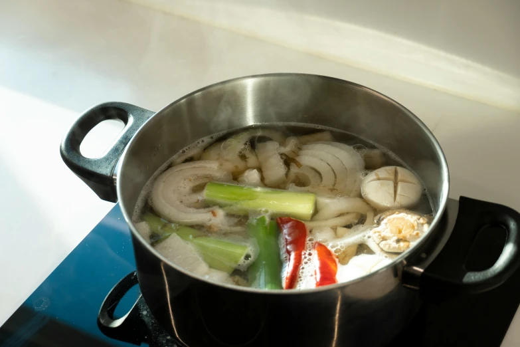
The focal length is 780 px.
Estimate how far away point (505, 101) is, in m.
0.81
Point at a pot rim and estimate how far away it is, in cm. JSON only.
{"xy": [309, 290], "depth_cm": 48.8}
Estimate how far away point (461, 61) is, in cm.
80.1
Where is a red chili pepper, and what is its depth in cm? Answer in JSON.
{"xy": [292, 246], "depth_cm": 60.5}
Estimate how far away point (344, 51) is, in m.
0.88
